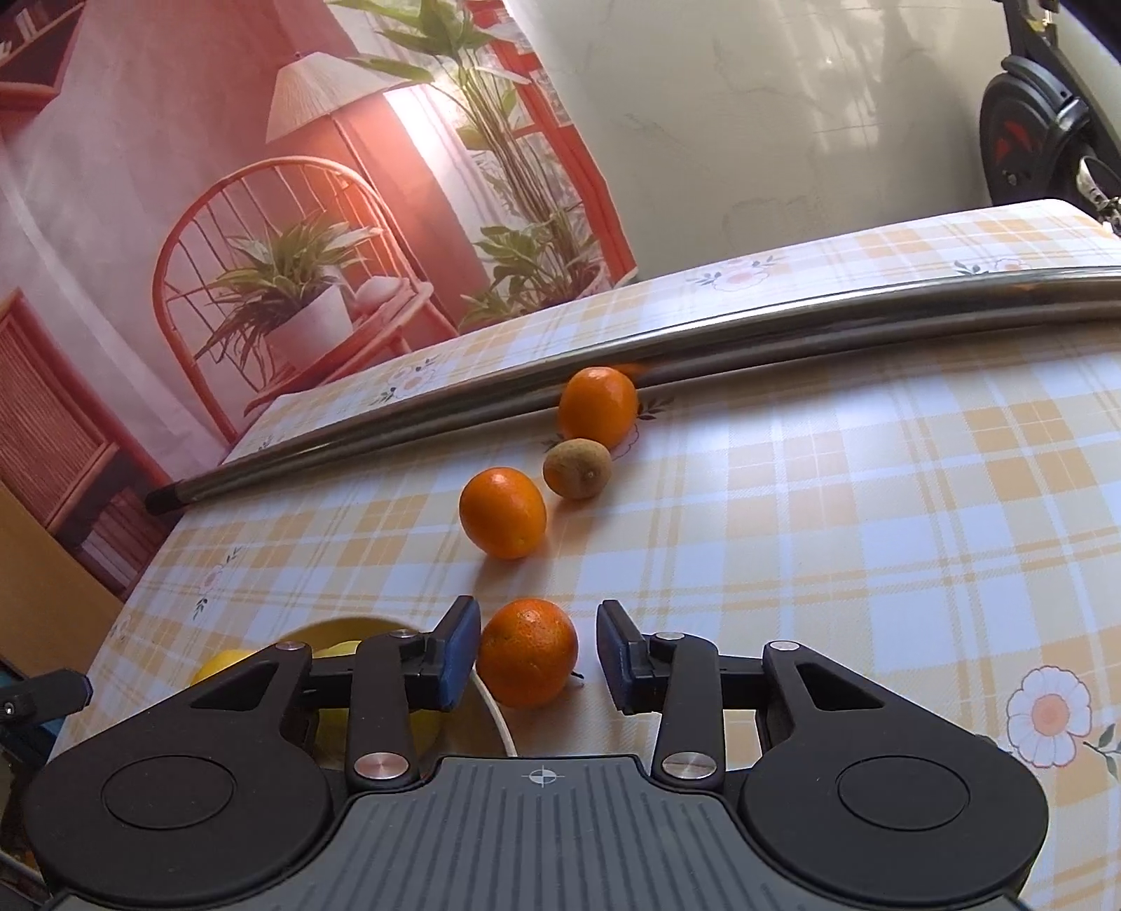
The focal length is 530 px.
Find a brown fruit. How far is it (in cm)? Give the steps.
Pixel: (578, 466)
Edges: (542, 469), (611, 469)
Size in pixels = 611 - 542 = 69 px
True size: about 2.8 cm
Distance = focal length * true size / size in pixels = 530 * 2.8 / 69 = 21.5 cm
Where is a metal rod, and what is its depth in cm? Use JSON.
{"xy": [850, 321], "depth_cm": 19.3}
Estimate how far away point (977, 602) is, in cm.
11.2
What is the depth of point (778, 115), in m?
0.875
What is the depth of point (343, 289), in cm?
73.5
